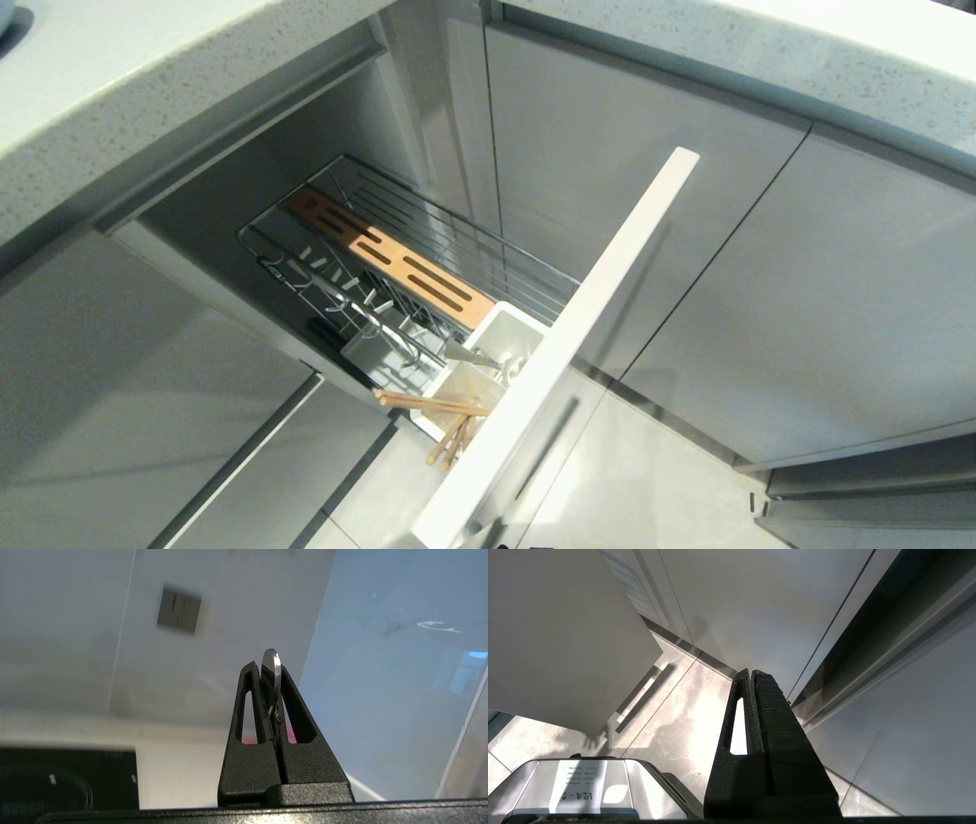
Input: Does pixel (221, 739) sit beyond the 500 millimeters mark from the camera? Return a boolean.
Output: true
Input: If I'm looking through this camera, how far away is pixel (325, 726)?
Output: 720 millimeters
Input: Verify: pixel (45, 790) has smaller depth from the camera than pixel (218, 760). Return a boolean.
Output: true
